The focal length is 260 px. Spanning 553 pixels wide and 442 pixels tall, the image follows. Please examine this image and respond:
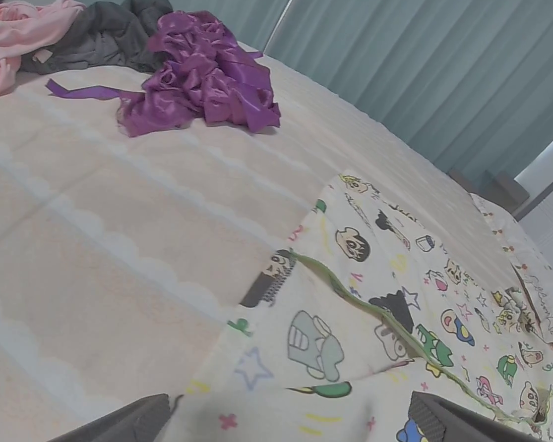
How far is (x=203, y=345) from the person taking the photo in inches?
4.60

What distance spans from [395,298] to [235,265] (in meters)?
0.134

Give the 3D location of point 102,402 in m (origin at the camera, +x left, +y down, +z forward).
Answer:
(0.075, 0.071, 0.077)

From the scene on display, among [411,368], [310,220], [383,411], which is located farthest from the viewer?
[310,220]

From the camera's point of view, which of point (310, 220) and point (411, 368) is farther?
point (310, 220)

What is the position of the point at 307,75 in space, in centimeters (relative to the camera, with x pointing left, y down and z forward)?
(-15.6, -78.9, 131.4)

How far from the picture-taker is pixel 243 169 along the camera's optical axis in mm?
261

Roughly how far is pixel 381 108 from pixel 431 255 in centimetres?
125.6

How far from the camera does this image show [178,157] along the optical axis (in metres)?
0.231

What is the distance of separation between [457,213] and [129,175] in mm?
787

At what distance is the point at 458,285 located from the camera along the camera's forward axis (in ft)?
1.020

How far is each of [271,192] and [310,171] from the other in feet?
0.313

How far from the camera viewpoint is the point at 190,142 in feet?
0.852

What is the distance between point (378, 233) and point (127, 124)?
28.1cm

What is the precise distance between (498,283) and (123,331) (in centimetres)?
66.6

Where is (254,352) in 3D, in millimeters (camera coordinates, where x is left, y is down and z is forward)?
(12, 69, 124)

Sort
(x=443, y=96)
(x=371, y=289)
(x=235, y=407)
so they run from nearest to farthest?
(x=235, y=407) < (x=371, y=289) < (x=443, y=96)

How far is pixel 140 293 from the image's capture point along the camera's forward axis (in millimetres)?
124

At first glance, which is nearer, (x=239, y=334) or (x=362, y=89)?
(x=239, y=334)

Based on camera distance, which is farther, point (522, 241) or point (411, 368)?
point (522, 241)

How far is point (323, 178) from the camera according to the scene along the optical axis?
0.326 meters

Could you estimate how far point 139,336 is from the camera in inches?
4.18

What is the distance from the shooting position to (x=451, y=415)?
0.051m
